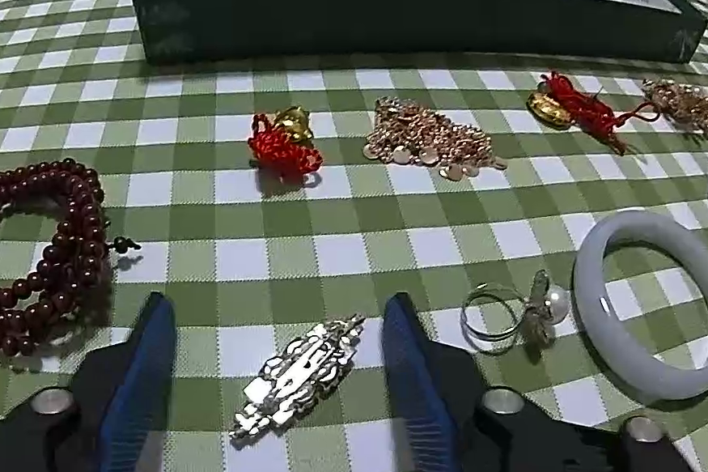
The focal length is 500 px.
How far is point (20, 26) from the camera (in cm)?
24.2
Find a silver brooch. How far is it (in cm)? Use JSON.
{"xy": [309, 370], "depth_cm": 11.5}
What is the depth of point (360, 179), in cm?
16.3
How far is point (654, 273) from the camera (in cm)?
13.4
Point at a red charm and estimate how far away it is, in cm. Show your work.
Position in the image: (273, 144)
Opposite edges: (252, 133), (311, 172)
Size in the image = sqrt((311 - 252)**2 + (172 - 133)**2) = 71 px
Physical size ~ 2.2 cm
Distance from the camera = focal length * physical size / size in the image = 500 * 2.2 / 71 = 15.5 cm
